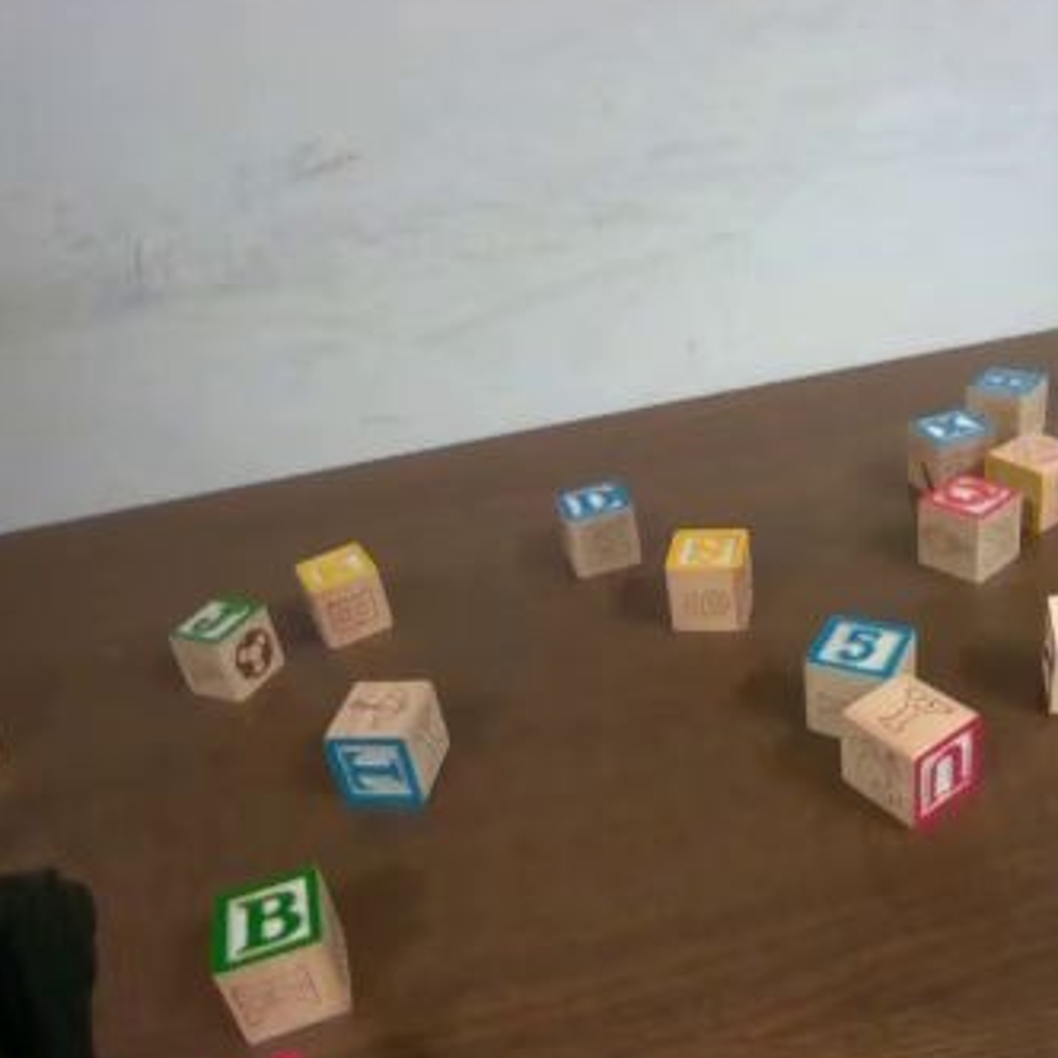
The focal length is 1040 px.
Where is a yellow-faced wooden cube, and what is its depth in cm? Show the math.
Location: (712, 549)
Edge pixels: (709, 530), (709, 629)
Size in pixels = 629 - 530 = 99 px
Physical size ≈ 4.0 cm
Distance from the camera = focal length * physical size / size in pixels = 1040 * 4.0 / 99 = 42.0 cm
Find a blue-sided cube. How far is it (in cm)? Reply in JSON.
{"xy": [862, 651], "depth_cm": 35.0}
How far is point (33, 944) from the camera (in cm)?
7.8
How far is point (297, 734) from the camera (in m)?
0.41
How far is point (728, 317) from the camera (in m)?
0.62
